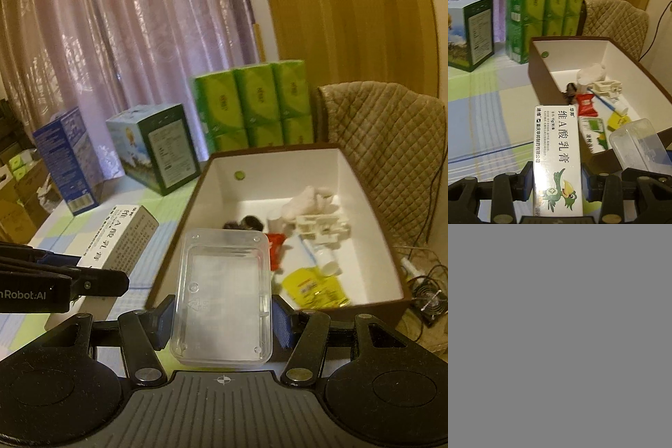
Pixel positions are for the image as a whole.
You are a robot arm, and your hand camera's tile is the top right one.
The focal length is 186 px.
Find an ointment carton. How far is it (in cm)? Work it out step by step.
Location: (557, 152)
Endpoints: (533, 161), (579, 161)
Span in the image = 579 − 533 = 46 px
Real span ≈ 3.7 cm
Depth = focal length × real span ÷ span in the image = 186 × 3.7 ÷ 46 = 15.0 cm
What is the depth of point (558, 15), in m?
0.510
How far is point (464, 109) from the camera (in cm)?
40.1
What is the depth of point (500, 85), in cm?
47.1
